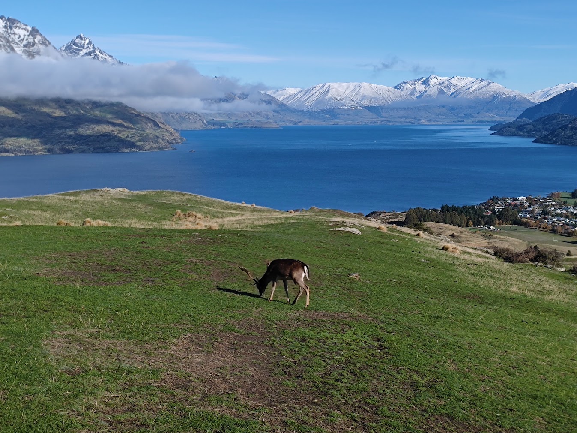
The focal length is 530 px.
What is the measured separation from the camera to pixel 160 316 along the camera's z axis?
1598 cm

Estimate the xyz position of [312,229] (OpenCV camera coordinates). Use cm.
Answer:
(186, 100, 4030)

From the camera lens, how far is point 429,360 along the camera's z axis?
15.3 meters

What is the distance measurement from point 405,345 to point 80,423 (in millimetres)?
9858

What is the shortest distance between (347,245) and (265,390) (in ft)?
74.3

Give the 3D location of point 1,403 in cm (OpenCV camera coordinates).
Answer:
(-539, 352, 989)

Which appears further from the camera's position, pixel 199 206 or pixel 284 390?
pixel 199 206

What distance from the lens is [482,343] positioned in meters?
17.9

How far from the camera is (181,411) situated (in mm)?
10621

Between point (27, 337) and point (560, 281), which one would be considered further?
point (560, 281)

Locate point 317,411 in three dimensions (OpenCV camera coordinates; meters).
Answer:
(0.61, 4.19, 11.45)

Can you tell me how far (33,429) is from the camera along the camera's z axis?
9.24 m

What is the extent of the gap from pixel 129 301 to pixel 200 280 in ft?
14.1

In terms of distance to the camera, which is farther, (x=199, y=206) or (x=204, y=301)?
(x=199, y=206)

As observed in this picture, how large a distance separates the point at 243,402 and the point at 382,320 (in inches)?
334

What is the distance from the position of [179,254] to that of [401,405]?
14.9m

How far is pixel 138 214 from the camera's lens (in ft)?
153

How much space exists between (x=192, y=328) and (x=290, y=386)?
4.06 meters

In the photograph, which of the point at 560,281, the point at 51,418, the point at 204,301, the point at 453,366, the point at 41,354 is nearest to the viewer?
the point at 51,418

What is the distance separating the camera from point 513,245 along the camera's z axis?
2693 inches

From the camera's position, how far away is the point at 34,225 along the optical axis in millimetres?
31803

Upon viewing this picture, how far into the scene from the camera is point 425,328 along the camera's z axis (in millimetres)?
18612

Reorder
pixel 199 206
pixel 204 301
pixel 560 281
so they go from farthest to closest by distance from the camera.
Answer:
pixel 199 206
pixel 560 281
pixel 204 301
